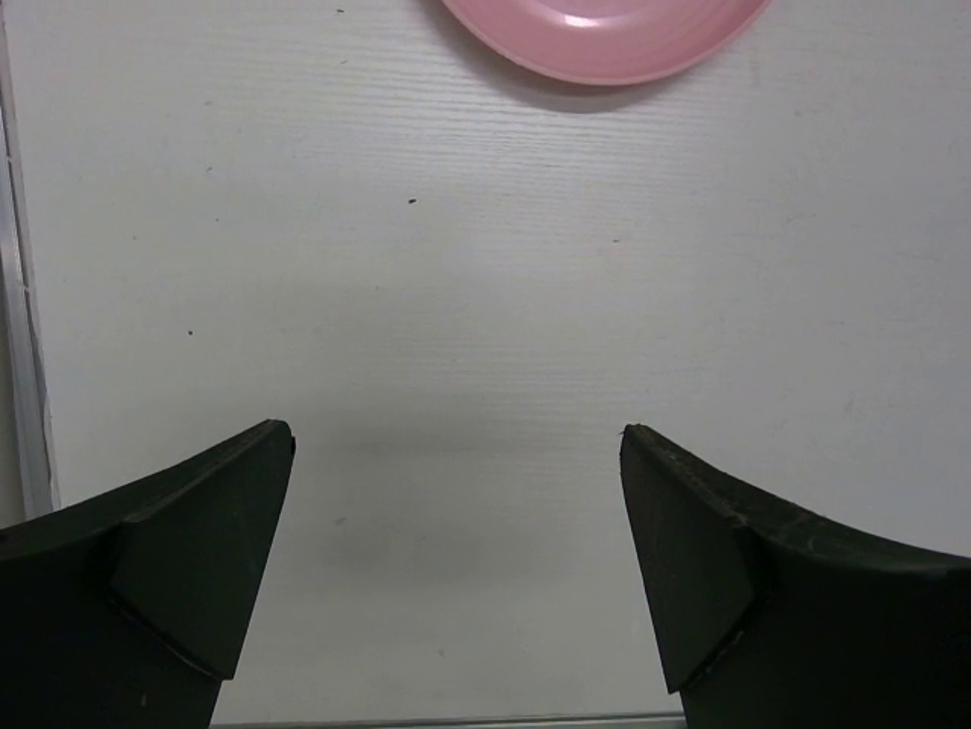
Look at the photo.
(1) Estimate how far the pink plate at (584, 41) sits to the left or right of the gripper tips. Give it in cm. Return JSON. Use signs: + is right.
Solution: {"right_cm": 5.9}
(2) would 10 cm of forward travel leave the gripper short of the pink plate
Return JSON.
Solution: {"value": true}
